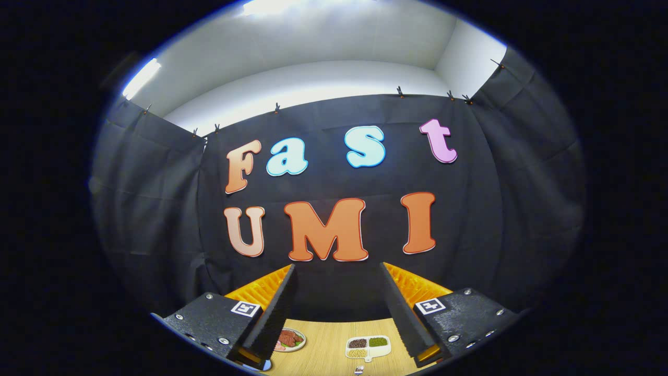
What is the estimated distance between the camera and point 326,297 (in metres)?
0.66

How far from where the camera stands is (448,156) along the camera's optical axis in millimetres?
688

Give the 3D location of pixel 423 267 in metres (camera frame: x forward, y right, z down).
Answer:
(0.624, 0.373, 0.364)

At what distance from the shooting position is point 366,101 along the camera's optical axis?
81.6cm

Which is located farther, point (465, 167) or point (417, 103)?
point (417, 103)

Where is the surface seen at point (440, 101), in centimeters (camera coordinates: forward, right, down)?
(76.0, 62.8, -65.9)

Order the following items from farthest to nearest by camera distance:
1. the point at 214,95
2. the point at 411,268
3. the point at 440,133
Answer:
the point at 214,95
the point at 440,133
the point at 411,268

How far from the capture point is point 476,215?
618 mm

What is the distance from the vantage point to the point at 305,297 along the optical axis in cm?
67.9

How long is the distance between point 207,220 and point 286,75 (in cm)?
138.4

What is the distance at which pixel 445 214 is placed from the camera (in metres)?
0.65

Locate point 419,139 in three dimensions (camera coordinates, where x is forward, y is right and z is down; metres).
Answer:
(0.723, 0.390, -0.310)

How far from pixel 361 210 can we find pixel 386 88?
0.95 metres

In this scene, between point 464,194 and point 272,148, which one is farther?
point 272,148

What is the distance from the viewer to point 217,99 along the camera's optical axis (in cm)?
108.4

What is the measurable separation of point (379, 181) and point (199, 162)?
47.32 inches

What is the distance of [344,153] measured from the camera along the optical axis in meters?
0.76

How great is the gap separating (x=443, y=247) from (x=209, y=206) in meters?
1.31

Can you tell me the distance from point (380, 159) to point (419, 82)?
93.2cm

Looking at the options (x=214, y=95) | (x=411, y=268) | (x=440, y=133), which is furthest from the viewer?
(x=214, y=95)

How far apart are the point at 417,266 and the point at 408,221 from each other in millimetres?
236

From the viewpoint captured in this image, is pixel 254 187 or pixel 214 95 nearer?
pixel 254 187

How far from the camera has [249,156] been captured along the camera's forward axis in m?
0.85
